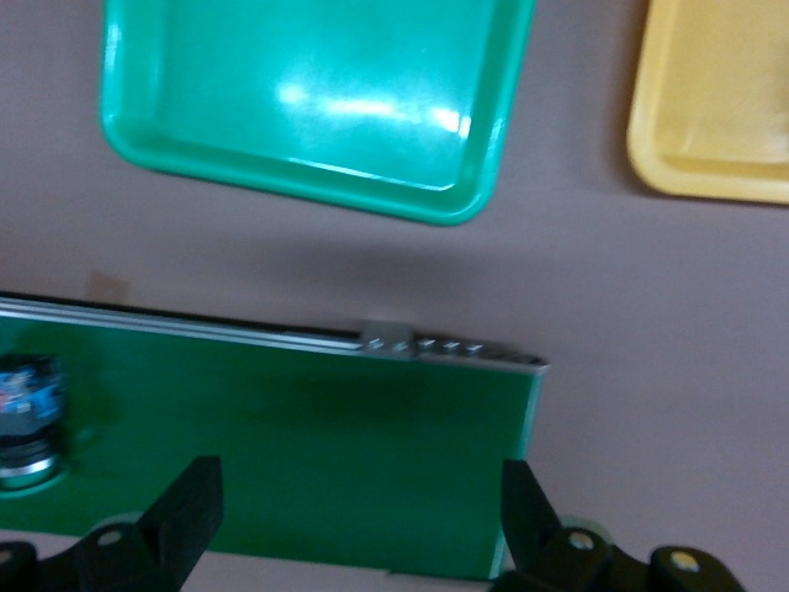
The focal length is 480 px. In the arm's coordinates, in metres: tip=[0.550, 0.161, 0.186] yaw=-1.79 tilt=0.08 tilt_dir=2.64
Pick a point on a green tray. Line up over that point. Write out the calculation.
Green tray: pixel (354, 104)
Where the gripper would land: (381, 358)
Gap right in the image ≈ -0.018 m
Gap up in the image ≈ 0.155 m
Image right, in the arm's axes = (cos(yaw), sin(yaw)) = (cos(-1.79), sin(-1.79)) = (-0.217, -0.976)
Image up, in the arm's axes = (-sin(yaw), cos(yaw)) = (0.976, -0.217)
Move = gap right · image right + gap up · image up = -0.018 · (-0.217, -0.976) + 0.155 · (0.976, -0.217) = (0.155, -0.016) m
Goal = tip + move = (0.550, 0.161) + (0.155, -0.016) = (0.705, 0.145) m
Length of the move = √(0.155² + (-0.016)²) = 0.156 m
Lined up to begin with (within 0.02 m)? 0.156 ≥ 0.02, so no
